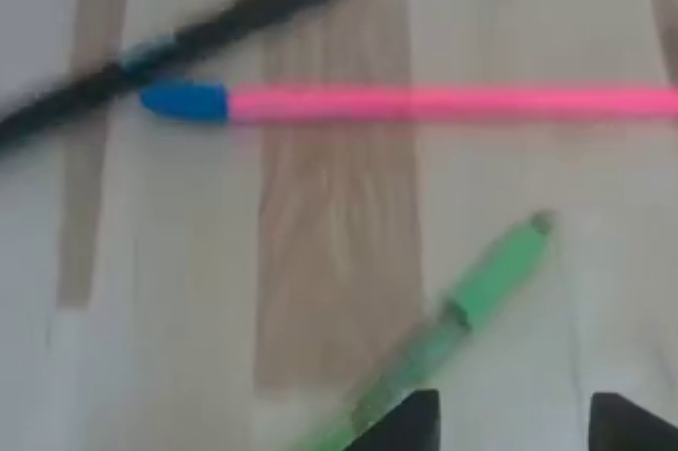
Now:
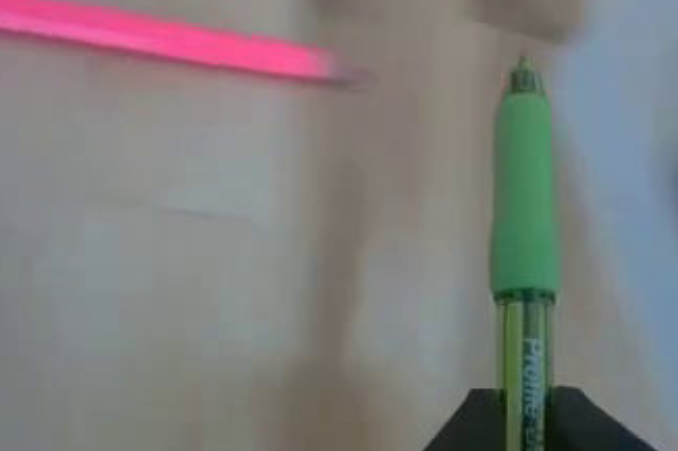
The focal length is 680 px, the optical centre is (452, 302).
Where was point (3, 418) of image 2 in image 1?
[551, 346]
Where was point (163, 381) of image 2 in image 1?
[641, 317]
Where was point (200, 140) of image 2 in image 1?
[628, 160]
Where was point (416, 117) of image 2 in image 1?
out of view
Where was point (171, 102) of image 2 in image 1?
[606, 140]
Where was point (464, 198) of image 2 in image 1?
out of view
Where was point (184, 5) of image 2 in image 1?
[600, 81]
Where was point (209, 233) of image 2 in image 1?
[647, 217]
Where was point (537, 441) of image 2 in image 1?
on the gripper
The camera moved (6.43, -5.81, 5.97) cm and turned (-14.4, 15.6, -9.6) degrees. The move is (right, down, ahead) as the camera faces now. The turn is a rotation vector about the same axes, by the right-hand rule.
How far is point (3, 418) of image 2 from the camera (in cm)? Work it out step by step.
Match in image 1: (551, 346)
Lens distortion: small
Corrected for the turn = (551, 346) rotated by (14.4, -15.6, 9.6) degrees = (370, 174)
Shift in x = 370 - 3 = 367 px
Pixels from centre = 370 - 452 = -82 px
Depth = (focal length × move right - pixels from centre × move ahead) / shift = (680 × 6.43 - (-82) × 5.97) / 367 = (4372.4 - (-489.54)) / 367 = 4861.94 / 367 = 13.2 cm
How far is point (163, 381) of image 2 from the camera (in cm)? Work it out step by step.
Match in image 1: (641, 317)
Lens distortion: small
Corrected for the turn = (641, 317) rotated by (14.4, -15.6, 9.6) degrees = (462, 162)
Shift in x = 462 - 163 = 299 px
Pixels from centre = 462 - 452 = 10 px
Depth = (focal length × move right - pixels from centre × move ahead) / shift = (680 × 6.43 - 10 × 5.97) / 299 = (4372.4 - 59.7) / 299 = 4312.7 / 299 = 14.4 cm
